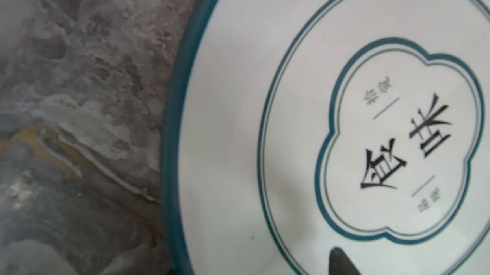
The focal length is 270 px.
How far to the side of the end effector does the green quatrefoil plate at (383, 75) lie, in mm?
right: 48
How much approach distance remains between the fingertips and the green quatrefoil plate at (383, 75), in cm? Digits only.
4.0
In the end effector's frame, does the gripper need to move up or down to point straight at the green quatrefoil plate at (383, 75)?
up
